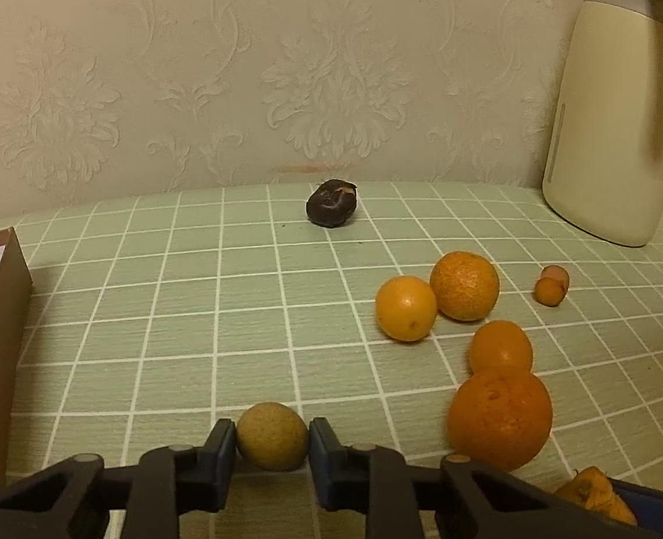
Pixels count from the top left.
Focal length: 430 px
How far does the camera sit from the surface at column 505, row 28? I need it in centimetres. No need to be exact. Approximately 36 cm.
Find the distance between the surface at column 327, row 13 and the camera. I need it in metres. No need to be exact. Approximately 0.33 m.
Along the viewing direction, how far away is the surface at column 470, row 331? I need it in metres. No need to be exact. Approximately 0.23 m.
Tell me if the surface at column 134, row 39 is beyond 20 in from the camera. Nope.
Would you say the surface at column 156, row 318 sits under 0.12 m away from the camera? Nope.
